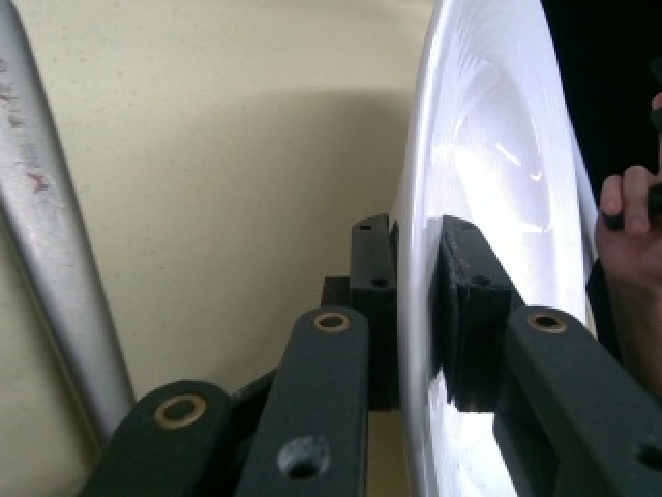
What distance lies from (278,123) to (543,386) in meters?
0.102

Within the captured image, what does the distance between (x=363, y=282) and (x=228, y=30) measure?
8.5cm

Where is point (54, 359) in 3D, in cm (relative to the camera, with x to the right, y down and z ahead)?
(-4.8, 1.9, 8.1)

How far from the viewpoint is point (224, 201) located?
113 millimetres

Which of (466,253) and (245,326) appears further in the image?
(245,326)

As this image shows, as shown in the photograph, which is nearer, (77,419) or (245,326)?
(77,419)

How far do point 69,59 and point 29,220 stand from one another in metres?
0.034

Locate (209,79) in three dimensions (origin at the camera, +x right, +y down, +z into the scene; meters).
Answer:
(-0.031, -0.043, 0.117)

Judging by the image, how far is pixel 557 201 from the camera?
0.210 m

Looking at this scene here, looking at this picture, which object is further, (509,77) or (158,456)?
(509,77)

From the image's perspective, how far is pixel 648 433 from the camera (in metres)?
0.049

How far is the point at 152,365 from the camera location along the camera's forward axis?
0.306 ft

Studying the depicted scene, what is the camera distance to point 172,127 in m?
0.106

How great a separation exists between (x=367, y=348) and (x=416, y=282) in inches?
0.73

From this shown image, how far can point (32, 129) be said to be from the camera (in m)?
0.084

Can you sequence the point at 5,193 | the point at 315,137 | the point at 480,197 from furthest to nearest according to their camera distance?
the point at 480,197 → the point at 315,137 → the point at 5,193

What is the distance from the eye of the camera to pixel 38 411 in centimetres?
7.8

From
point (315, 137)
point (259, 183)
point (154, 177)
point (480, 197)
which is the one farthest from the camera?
point (480, 197)

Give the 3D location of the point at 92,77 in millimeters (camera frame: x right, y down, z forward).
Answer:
(-48, -35, 95)

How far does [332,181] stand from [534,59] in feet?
0.409

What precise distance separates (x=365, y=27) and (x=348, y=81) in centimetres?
3.3

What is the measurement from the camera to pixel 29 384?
7.8cm

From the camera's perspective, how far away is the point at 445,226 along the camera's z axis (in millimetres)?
102
